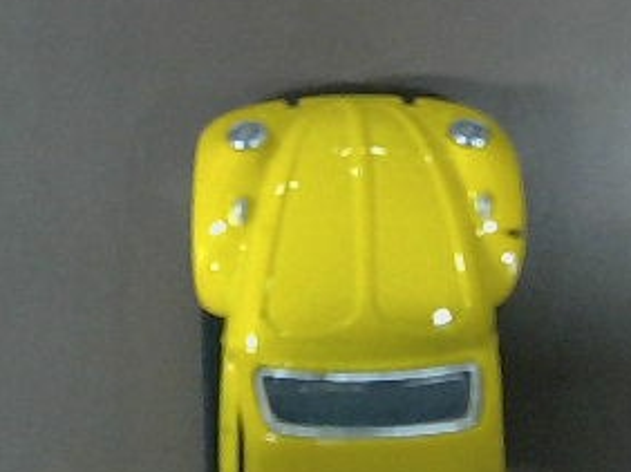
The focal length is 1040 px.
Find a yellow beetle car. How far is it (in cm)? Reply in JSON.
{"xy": [356, 343], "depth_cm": 13.6}
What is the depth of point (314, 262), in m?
0.139
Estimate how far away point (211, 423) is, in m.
0.169
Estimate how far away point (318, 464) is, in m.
0.136
